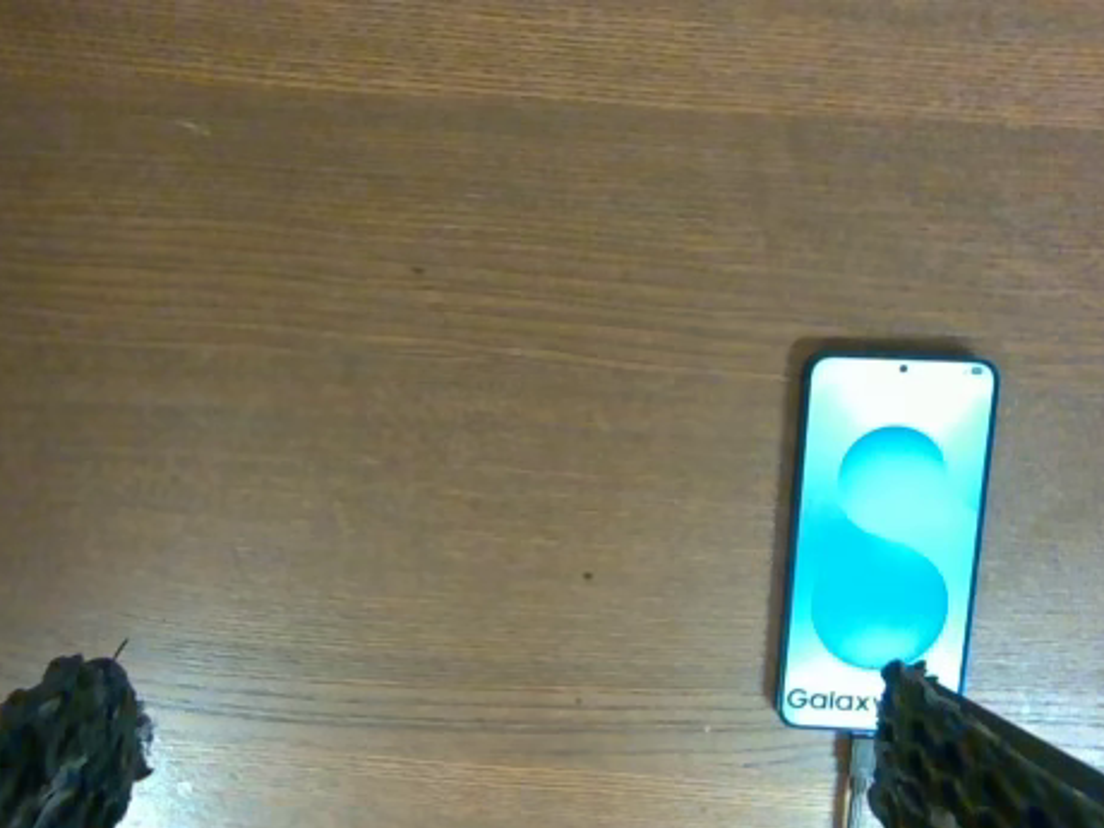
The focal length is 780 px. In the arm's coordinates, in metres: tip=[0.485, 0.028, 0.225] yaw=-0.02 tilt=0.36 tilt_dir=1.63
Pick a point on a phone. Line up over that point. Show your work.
Phone: pixel (896, 428)
Spot straight below the gripper: (537, 462)
Gap right in the picture ≈ 0.145 m
Gap up in the picture ≈ 0.017 m
Picture right, in the arm's axes = (cos(yaw), sin(yaw)) = (cos(-0.02), sin(-0.02)) = (1.000, -0.020)
Picture up, in the arm's axes = (-sin(yaw), cos(yaw)) = (0.020, 1.000)
Move = gap right · picture right + gap up · picture up = 0.145 · (1.000, -0.020) + 0.017 · (0.020, 1.000) = (0.145, 0.014) m
Target = tip + move = (0.485, 0.028) + (0.145, 0.014) = (0.630, 0.042) m
Distance to move = √(0.145² + 0.014²) = 0.146 m
Lined up before moving (within 0.02 m)? 0.146 ≥ 0.02, so no
